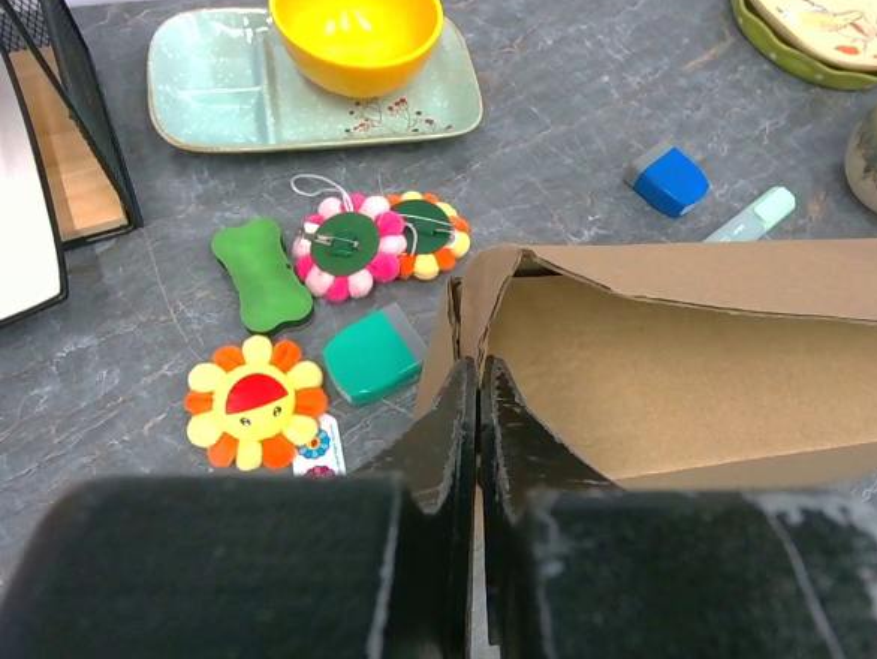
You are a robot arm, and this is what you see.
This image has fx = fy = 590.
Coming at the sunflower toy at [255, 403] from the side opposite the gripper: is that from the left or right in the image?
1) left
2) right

1

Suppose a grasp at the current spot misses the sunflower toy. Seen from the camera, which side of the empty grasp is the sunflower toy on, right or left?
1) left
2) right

1

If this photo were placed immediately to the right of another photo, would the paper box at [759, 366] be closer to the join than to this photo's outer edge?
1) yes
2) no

2

